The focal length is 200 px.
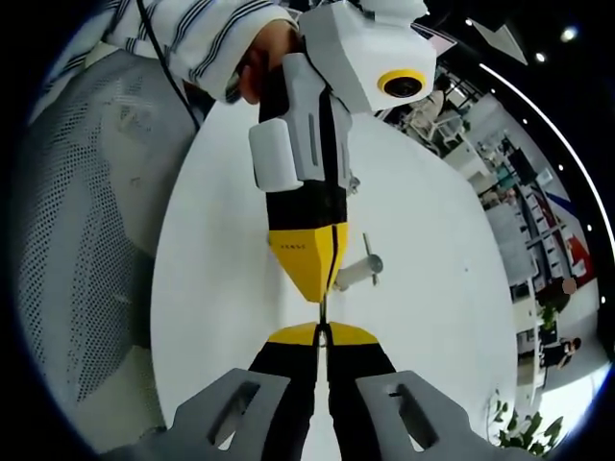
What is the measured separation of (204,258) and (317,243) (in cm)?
13.7

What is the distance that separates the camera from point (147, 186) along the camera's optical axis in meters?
0.158

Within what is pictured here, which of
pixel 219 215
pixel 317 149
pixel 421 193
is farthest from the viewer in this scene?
pixel 421 193

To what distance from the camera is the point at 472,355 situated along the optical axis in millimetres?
292

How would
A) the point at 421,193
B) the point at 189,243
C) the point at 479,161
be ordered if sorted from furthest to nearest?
the point at 479,161 → the point at 421,193 → the point at 189,243

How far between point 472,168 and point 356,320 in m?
3.611

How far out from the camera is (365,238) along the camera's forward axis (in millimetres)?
193

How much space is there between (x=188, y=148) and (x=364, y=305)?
31.2 cm

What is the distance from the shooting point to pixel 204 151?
0.727 feet

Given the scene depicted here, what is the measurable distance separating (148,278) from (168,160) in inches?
5.50

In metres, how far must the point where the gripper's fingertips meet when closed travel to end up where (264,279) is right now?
0.089

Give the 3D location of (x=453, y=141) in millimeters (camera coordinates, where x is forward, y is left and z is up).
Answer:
(2671, -2330, 1592)

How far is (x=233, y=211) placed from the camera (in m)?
0.207

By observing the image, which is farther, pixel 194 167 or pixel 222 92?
pixel 194 167

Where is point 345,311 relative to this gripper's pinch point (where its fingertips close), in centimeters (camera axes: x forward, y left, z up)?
(9.0, -2.7, -2.5)

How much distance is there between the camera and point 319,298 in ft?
0.352

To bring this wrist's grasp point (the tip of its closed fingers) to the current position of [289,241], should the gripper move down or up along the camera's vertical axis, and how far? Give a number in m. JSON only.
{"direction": "up", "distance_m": 0.058}

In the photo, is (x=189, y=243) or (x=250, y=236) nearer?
(x=189, y=243)

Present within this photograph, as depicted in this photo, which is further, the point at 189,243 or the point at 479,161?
the point at 479,161

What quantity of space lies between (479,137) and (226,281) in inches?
221.96

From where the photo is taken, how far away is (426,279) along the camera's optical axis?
0.306 m

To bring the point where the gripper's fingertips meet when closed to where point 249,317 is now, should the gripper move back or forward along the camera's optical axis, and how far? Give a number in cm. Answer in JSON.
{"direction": "forward", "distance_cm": 4.4}

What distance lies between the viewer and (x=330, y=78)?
82mm

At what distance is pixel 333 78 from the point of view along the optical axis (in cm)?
8.2

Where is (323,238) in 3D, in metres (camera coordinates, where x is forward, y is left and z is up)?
(0.096, -0.003, -0.002)

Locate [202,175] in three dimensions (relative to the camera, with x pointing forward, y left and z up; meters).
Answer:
(0.207, 0.137, 0.070)
